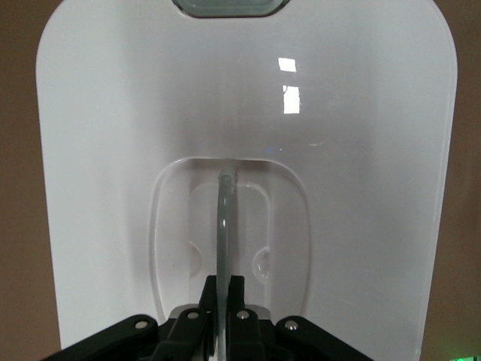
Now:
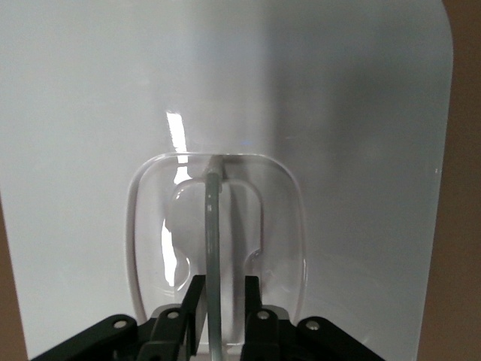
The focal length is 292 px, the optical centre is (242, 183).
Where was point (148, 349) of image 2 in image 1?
on the gripper
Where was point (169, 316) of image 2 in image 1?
on the gripper
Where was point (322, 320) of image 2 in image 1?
on the gripper
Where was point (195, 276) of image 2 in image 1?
on the gripper
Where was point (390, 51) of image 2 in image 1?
out of view
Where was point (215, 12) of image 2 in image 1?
out of view
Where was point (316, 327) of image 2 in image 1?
on the gripper
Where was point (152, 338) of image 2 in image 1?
on the gripper
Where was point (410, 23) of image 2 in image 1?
out of view
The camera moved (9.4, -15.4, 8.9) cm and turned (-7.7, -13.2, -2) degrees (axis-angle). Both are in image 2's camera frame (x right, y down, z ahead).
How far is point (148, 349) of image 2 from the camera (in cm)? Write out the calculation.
Match in image 1: it moves with the camera, so can't triangulate
Depth by eye ~ 8.9 cm
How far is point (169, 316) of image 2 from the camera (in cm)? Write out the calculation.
Match in image 1: it moves with the camera, so can't triangulate
Depth by eye ~ 11.6 cm
